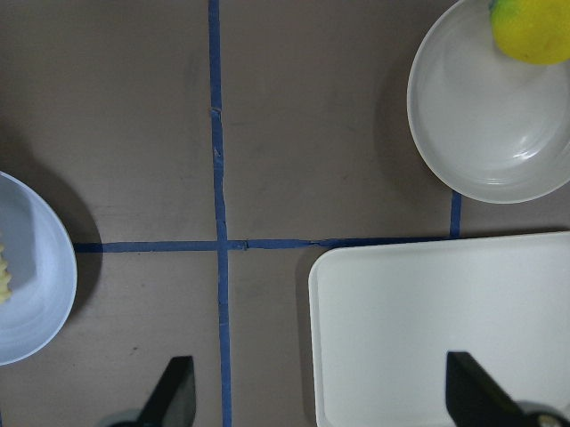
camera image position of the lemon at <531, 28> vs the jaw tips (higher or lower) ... higher
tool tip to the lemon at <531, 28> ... 34 cm
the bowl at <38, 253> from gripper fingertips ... 36 cm
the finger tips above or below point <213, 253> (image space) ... below
